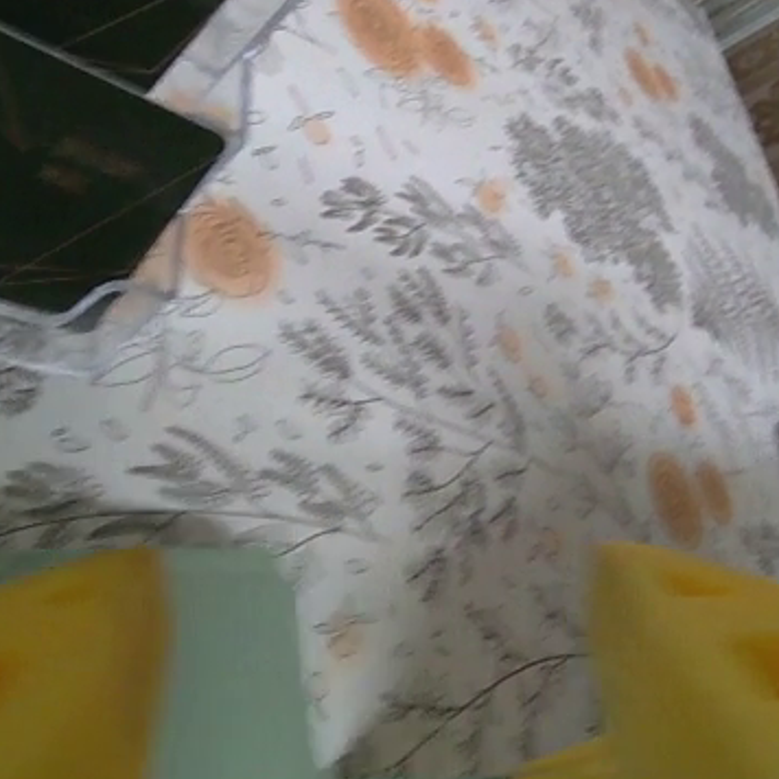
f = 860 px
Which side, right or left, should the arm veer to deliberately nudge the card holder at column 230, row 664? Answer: left
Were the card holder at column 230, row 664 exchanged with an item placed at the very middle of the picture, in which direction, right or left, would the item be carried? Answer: left
